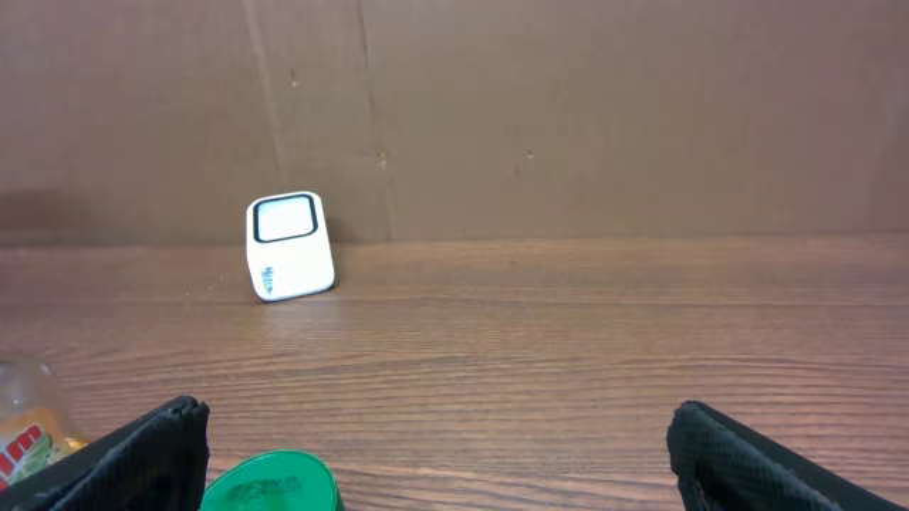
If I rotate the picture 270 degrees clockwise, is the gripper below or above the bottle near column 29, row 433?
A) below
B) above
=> B)
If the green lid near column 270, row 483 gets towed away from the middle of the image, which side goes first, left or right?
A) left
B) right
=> A)
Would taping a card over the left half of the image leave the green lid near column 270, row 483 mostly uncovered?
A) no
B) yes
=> A)
